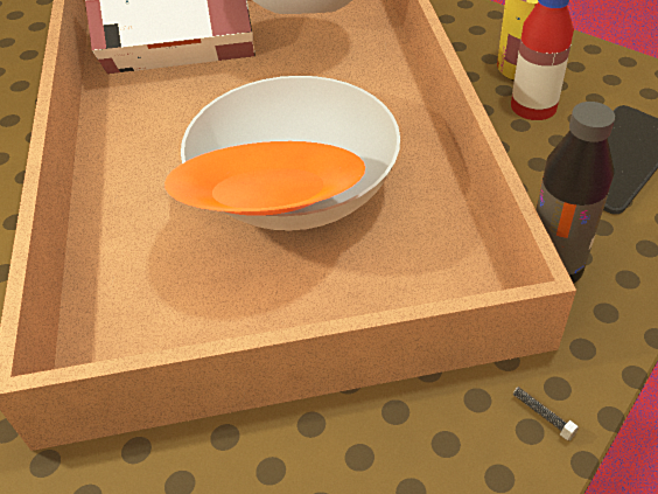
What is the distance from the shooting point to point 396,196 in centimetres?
69.3

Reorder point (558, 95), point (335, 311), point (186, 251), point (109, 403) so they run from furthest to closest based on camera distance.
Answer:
point (558, 95), point (186, 251), point (335, 311), point (109, 403)

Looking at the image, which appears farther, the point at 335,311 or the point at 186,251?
the point at 186,251

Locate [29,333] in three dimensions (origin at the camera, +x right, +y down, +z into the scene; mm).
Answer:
(-214, 62, 544)

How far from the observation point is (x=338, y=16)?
91.5cm

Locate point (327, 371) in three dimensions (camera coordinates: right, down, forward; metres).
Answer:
(-0.001, 0.091, 0.535)

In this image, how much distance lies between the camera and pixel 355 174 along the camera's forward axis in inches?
23.57

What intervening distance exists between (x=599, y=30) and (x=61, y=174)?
2021mm

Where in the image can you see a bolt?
(546, 414)

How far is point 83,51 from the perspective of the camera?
87.6cm

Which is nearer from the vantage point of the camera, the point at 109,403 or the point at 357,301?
the point at 109,403

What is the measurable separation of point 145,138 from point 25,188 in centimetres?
17.5

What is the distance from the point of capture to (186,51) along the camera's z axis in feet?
2.708

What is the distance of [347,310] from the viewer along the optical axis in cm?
60.5

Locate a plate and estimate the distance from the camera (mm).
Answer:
(265,176), 640 mm

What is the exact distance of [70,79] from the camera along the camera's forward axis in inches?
31.16

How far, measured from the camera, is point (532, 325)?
21.16 inches

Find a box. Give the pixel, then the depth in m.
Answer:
[167, 12], 0.800 m

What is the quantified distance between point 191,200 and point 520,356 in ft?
0.931

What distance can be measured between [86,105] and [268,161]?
0.266 m
